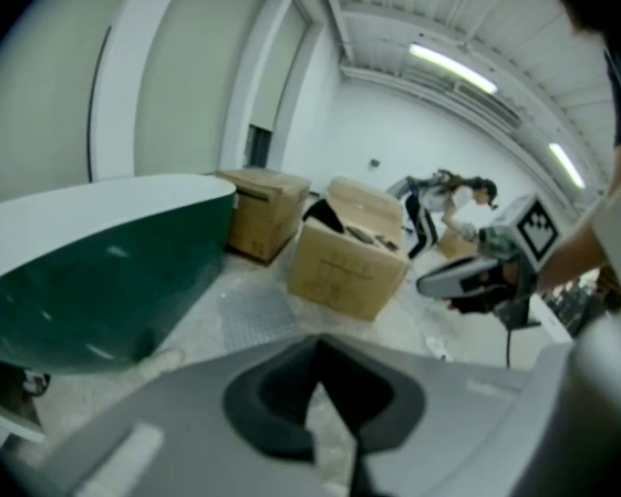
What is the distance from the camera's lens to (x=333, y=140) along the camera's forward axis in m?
2.858

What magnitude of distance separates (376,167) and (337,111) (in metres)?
1.327

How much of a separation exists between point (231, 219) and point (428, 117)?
3.665m

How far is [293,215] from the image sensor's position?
1254 millimetres

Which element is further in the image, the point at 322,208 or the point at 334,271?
the point at 322,208

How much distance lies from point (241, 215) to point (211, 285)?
441 millimetres

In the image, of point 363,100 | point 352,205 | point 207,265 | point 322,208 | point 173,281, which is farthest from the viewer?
point 363,100

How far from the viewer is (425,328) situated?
0.952 meters

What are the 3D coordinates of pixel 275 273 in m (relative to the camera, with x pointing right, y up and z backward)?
(-0.234, -0.167, -1.080)

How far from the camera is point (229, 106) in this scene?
1065 millimetres

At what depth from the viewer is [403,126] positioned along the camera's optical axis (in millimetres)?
2417

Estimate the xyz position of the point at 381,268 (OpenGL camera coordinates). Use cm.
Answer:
(33.3, -9.3, -74.2)

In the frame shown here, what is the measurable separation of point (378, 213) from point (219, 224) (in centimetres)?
91.4

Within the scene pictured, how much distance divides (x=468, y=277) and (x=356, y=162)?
10.921ft

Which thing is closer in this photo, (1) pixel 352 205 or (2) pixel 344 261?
(2) pixel 344 261

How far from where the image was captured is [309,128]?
222.9cm

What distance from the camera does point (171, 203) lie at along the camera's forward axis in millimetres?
725

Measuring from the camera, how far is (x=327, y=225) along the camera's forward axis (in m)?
0.803

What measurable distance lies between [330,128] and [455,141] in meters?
2.426

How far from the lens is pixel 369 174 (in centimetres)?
294.9

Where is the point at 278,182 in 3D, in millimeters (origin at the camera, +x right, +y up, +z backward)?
(-209, 432, -1036)

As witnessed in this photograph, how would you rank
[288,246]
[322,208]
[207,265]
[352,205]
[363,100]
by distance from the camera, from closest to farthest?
[207,265]
[322,208]
[352,205]
[288,246]
[363,100]

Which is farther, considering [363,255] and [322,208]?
[322,208]
